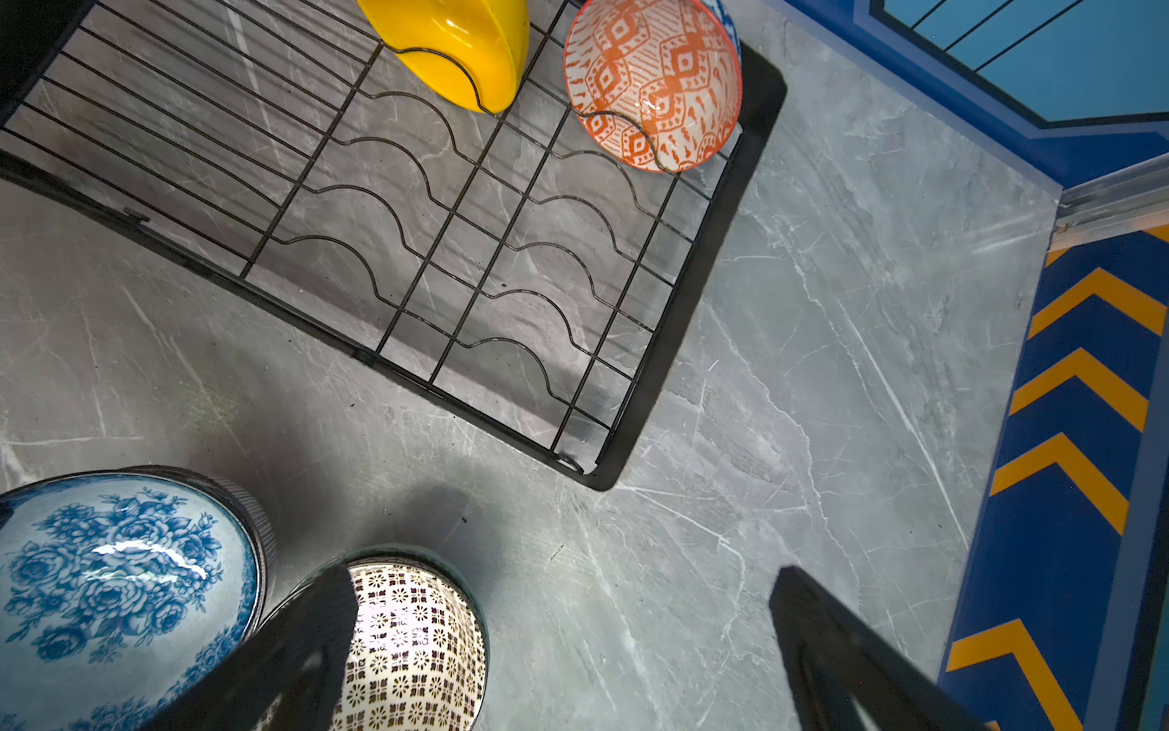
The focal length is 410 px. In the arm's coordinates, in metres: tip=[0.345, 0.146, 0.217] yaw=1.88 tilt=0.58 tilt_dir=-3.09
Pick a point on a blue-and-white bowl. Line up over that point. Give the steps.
Blue-and-white bowl: at (131, 552)
Going straight down, the gripper lands at: (521, 455)
Offset right in the image ≈ -0.202 m
Offset up in the image ≈ -0.034 m
Image right, in the arm's axes = (cos(yaw), sin(yaw)) = (cos(1.88), sin(1.88)) = (-0.304, 0.953)
Image up, in the arm's axes = (-sin(yaw), cos(yaw)) = (-0.953, -0.304)
Move = offset right · image right + offset up · image up = -0.202 · (-0.304, 0.953) + (-0.034) · (-0.953, -0.304) = (0.094, -0.182) m
Target = tip + move = (0.345, 0.146) + (0.094, -0.182) = (0.439, -0.036) m
Length of the move = √(0.094² + (-0.182)²) = 0.205 m
Lined up already (within 0.02 m)? 0.205 ≥ 0.02, so no
